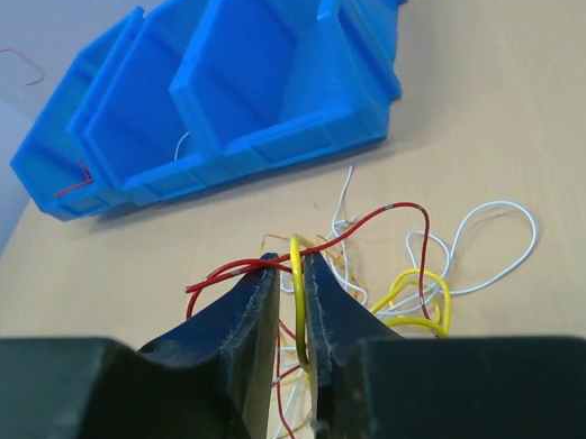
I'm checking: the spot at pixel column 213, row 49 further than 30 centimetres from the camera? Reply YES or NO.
YES.
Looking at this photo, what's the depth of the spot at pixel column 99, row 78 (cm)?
49.0 centimetres.
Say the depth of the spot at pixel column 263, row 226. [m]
0.394 metres.
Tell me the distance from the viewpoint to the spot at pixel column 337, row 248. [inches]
13.0 inches.
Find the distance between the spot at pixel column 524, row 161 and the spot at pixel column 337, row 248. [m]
0.139 metres.
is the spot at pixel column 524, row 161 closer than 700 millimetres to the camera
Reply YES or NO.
YES.
